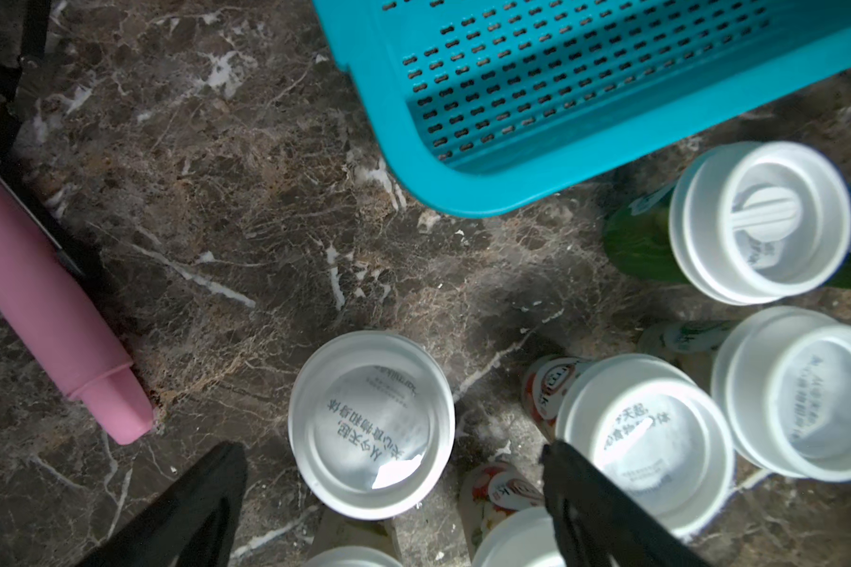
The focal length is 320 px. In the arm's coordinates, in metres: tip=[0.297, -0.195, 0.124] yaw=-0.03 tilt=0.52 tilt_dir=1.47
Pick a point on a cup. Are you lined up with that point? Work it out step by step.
Cup: pixel (370, 410)
Spot straight below the gripper: (389, 406)
Offset right in the picture ~ -0.008 m
Offset up in the picture ~ -0.001 m
Picture right, in the arm's axes = (cos(yaw), sin(yaw)) = (cos(-0.03), sin(-0.03)) = (1.000, -0.030)
Picture up, in the arm's axes = (-sin(yaw), cos(yaw)) = (0.030, 1.000)
Move = offset right * picture right + offset up * picture up = -0.008 * (1.000, -0.030) + (-0.001) * (0.030, 1.000) = (-0.008, -0.001) m
New position = tip + move = (0.297, -0.195) + (-0.008, -0.001) = (0.289, -0.196) m
Distance to move = sqrt((-0.008)**2 + (-0.001)**2) = 0.008 m
Lined up (within 0.02 m)? 0.008 < 0.02, so yes
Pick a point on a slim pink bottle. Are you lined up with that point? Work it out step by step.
Slim pink bottle: pixel (93, 357)
Spot straight below the gripper: (389, 406)
Offset right in the picture ~ -0.161 m
Offset up in the picture ~ 0.013 m
Picture right, in the arm's axes = (cos(yaw), sin(yaw)) = (cos(-0.03), sin(-0.03)) = (1.000, -0.030)
Picture up, in the arm's axes = (-sin(yaw), cos(yaw)) = (0.030, 1.000)
Move = offset right * picture right + offset up * picture up = -0.161 * (1.000, -0.030) + 0.013 * (0.030, 1.000) = (-0.161, 0.018) m
New position = tip + move = (0.297, -0.195) + (-0.161, 0.018) = (0.136, -0.177) m
Distance to move = sqrt((-0.161)**2 + 0.018**2) = 0.162 m
Lined up (within 0.02 m)? 0.162 >= 0.02, so no
